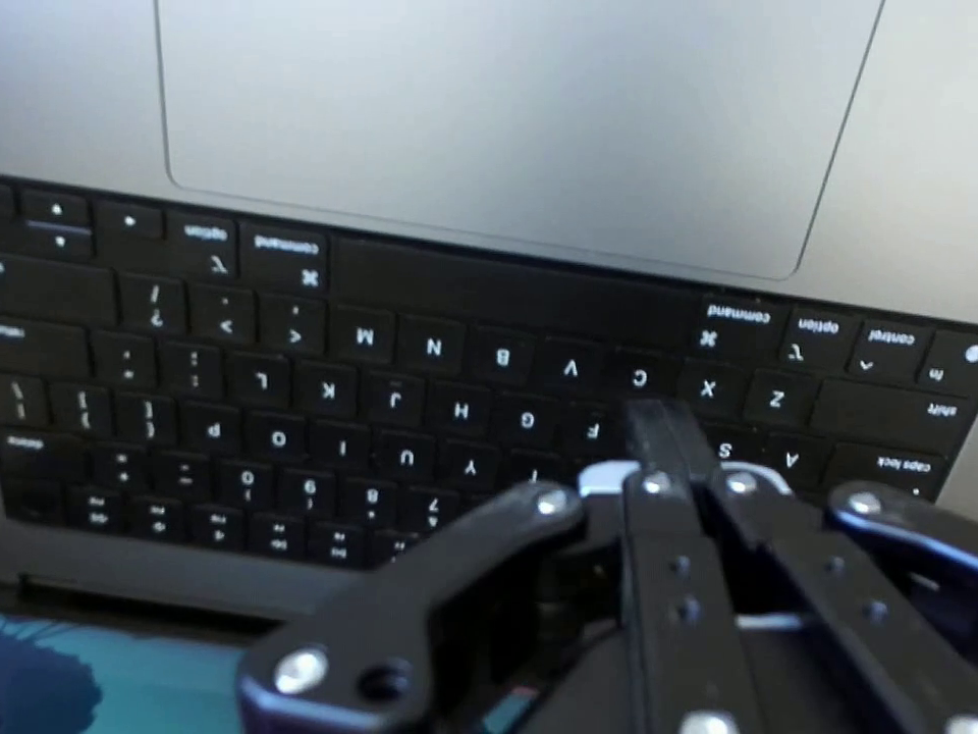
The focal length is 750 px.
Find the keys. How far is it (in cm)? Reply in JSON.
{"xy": [394, 401], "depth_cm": 21.4}
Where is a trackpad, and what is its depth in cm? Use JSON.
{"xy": [512, 134], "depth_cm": 17.9}
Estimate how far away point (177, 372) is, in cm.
21.2
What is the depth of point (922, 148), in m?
0.176
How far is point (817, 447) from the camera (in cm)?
21.4
